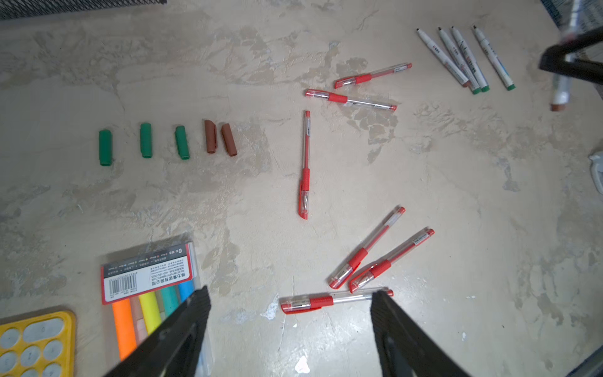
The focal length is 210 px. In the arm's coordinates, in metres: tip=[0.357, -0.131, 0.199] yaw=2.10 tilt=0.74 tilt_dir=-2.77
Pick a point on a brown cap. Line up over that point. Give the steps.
Brown cap: pixel (227, 134)
Spot straight below the gripper: (272, 264)
Offset right in the picture ≈ -0.064 m
Offset up in the picture ≈ 0.158 m
Picture right, in the arm's axes = (cos(yaw), sin(yaw)) = (cos(2.10), sin(2.10)) = (-0.505, 0.863)
Picture up, in the arm's axes = (-sin(yaw), cos(yaw)) = (-0.863, -0.505)
Move = offset right · picture right + offset up · picture up = -0.064 · (-0.505, 0.863) + 0.158 · (-0.863, -0.505) = (-0.104, -0.135) m
Goal = tip + move = (0.357, -0.131) + (-0.104, -0.135) = (0.253, -0.266) m
Distance to move = √((-0.104)² + (-0.135)²) = 0.170 m
Already lined up (within 0.02 m)? 0.170 ≥ 0.02, so no
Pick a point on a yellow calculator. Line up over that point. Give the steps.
Yellow calculator: pixel (53, 344)
Spot straight below the gripper: (272, 264)
Offset right in the picture ≈ -0.220 m
Offset up in the picture ≈ -0.068 m
Picture right, in the arm's axes = (cos(yaw), sin(yaw)) = (cos(2.10), sin(2.10)) = (-0.505, 0.863)
Picture up, in the arm's axes = (-sin(yaw), cos(yaw)) = (-0.863, -0.505)
Move = offset right · picture right + offset up · picture up = -0.220 · (-0.505, 0.863) + (-0.068) · (-0.863, -0.505) = (0.170, -0.156) m
Goal = tip + move = (0.357, -0.131) + (0.170, -0.156) = (0.527, -0.287) m
Distance to move = √(0.170² + (-0.156)²) = 0.231 m
Already lined up (within 0.02 m)? 0.231 ≥ 0.02, so no
